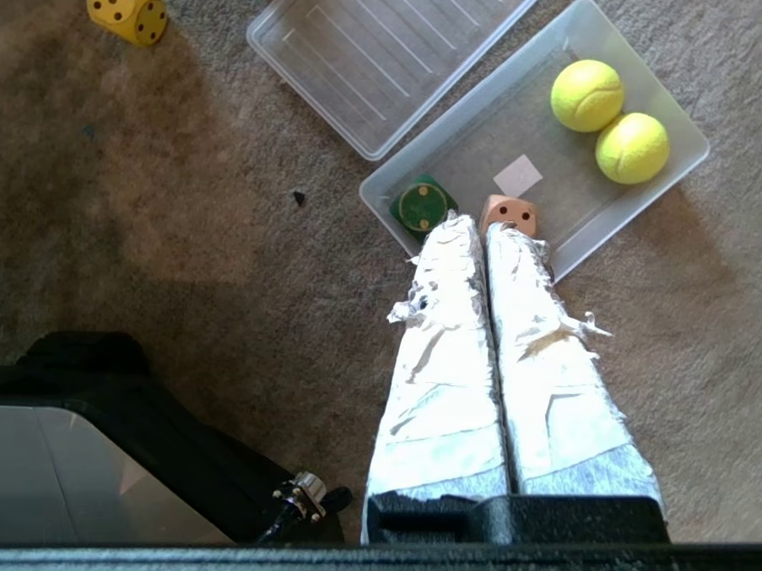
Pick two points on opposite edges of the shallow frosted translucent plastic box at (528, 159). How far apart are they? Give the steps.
Actual size ≈ 20.3 cm
Endpoints: (470, 91), (601, 244)
Size in the image = sqrt((601 - 470)^2 + (244 - 91)^2) = 201 px
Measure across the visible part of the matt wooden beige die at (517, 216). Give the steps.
Actual size ≈ 5.2 cm
Endpoints: (482, 215), (537, 217)
Size in the image = sqrt((537 - 482)^2 + (217 - 215)^2) = 55 px
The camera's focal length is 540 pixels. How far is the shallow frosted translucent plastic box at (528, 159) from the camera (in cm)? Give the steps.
Depth = focal length * actual size / size in the image = 540 * 20.3 / 201 = 54.5 cm
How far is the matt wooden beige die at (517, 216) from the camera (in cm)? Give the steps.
Depth = focal length * actual size / size in the image = 540 * 5.2 / 55 = 51.1 cm
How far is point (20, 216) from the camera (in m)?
0.58
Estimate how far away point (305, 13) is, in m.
0.56
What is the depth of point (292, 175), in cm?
57.2
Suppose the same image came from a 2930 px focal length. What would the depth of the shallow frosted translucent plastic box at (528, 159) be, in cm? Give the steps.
Depth = focal length * actual size / size in the image = 2930 * 20.3 / 201 = 295.9 cm
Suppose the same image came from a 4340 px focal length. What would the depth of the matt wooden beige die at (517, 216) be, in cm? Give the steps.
Depth = focal length * actual size / size in the image = 4340 * 5.2 / 55 = 410.3 cm
